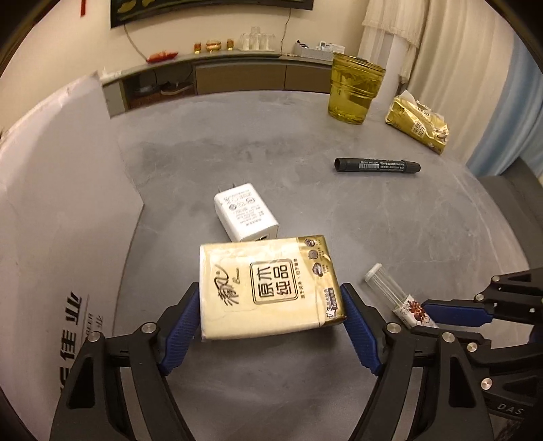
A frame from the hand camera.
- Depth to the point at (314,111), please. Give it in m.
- It's about 0.317 meters away.
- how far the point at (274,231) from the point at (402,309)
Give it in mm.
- The distance is about 104 millimeters.
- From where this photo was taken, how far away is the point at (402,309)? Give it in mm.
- Approximately 111 millimeters.
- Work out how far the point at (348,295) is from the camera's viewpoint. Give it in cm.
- About 9.9 centimeters.
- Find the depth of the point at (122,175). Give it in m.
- It's 0.118 meters away.
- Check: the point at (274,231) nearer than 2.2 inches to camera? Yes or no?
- No.
